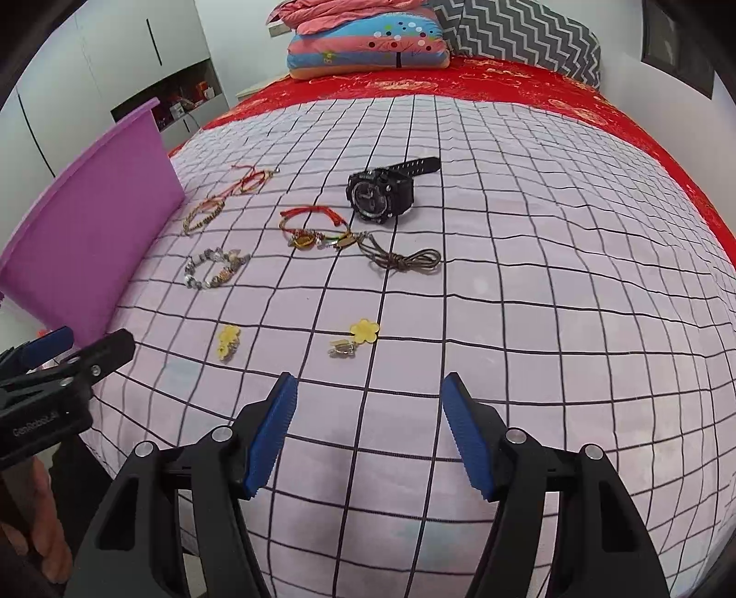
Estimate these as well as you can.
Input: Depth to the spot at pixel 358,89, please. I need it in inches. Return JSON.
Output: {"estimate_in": 25.1}
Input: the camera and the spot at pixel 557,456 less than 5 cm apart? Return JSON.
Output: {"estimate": false}
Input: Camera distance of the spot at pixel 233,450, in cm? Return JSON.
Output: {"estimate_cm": 6.9}
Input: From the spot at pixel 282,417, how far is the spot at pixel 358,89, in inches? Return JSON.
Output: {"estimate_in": 34.7}
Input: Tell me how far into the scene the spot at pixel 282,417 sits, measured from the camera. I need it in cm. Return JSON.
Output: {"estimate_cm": 9.6}
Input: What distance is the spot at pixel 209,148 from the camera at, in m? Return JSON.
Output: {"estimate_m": 0.503}
